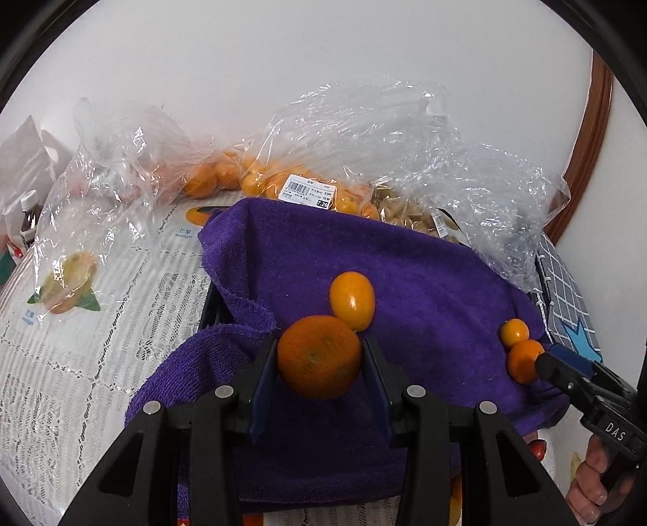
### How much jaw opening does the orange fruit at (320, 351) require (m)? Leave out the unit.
0.037

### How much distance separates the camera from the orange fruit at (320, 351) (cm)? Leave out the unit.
10.3

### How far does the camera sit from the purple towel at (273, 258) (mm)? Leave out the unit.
198

